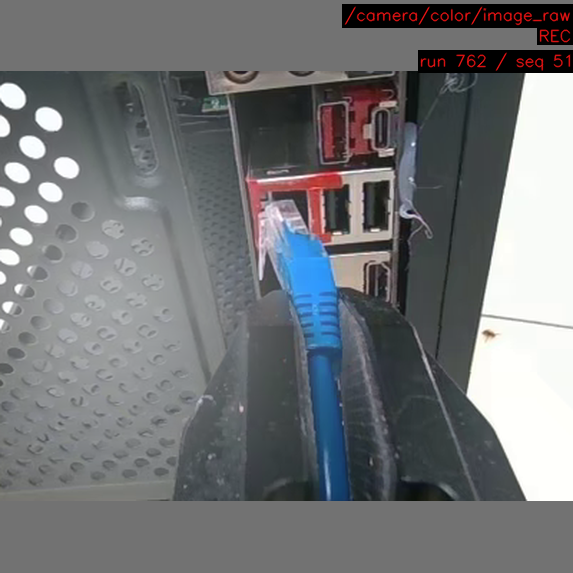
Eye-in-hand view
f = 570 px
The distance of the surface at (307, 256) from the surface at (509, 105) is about 5 centimetres.
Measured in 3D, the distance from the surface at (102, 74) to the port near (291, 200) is 5 centimetres.
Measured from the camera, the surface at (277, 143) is 12 centimetres away.
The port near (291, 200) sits 12 centimetres from the camera.
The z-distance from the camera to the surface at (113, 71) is 10 centimetres.
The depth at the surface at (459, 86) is 11 centimetres.
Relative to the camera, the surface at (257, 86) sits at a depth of 11 centimetres.
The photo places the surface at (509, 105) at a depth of 11 centimetres.
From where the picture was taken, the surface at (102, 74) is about 10 centimetres away.
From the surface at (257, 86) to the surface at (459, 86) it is 4 centimetres.
